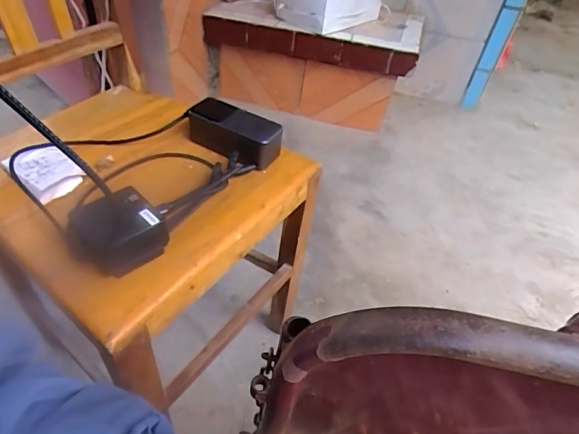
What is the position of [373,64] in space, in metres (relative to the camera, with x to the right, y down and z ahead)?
(0.257, -0.467, 1.338)

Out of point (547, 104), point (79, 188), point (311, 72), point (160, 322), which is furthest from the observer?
point (547, 104)

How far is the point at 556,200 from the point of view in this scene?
1425mm

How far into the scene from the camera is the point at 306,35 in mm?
1340

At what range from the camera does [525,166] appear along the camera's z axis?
1.449 meters

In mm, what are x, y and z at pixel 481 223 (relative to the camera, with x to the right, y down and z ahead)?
(575, 23, 1292)

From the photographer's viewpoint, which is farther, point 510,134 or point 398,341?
point 510,134

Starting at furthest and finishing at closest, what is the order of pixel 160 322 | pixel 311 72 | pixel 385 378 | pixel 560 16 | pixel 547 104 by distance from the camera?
pixel 560 16 → pixel 547 104 → pixel 311 72 → pixel 160 322 → pixel 385 378

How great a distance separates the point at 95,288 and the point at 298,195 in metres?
0.293

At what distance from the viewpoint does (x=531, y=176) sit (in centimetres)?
144.0

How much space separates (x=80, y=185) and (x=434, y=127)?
128.7 centimetres

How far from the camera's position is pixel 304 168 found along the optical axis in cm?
60.4

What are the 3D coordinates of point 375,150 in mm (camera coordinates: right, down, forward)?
(285, -218, 1430)

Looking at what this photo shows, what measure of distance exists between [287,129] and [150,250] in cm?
112.9

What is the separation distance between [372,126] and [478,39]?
0.473 metres

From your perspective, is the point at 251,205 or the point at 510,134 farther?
the point at 510,134

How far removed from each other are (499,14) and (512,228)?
0.708m

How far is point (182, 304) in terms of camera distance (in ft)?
1.473

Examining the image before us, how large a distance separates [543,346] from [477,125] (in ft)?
5.074

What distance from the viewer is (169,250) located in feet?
1.530

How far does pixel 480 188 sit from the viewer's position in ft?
4.439

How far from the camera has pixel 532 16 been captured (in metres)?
2.290

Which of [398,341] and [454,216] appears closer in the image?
[398,341]
